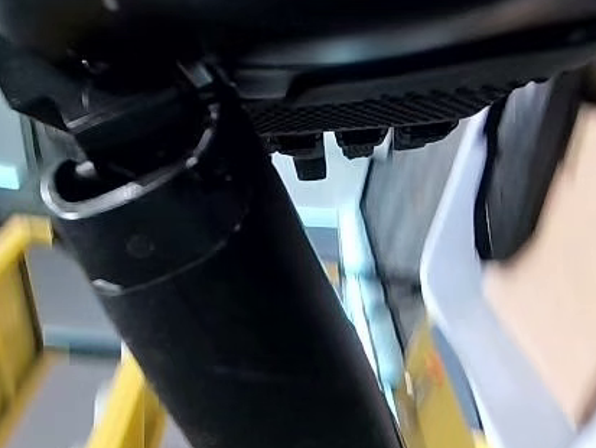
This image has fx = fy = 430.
Seen from the camera, the surface at x=263, y=340 lies at a depth of 6.4 centimetres.
The surface at x=140, y=315 lies at roughly 6.2 centimetres from the camera.
Seen from the camera, the surface at x=296, y=130 lies at a depth of 8.0 centimetres.
The real-world distance between the surface at x=140, y=315 and the surface at x=263, y=340 is approximately 1.8 centimetres.
The segment joining the surface at x=354, y=412 and the surface at x=175, y=333 has a length of 3.3 centimetres.
From the look of it, the surface at x=352, y=398 is 7.2 centimetres from the camera.
The vector from the surface at x=318, y=396 to the surface at x=296, y=130 has a length of 4.6 centimetres.
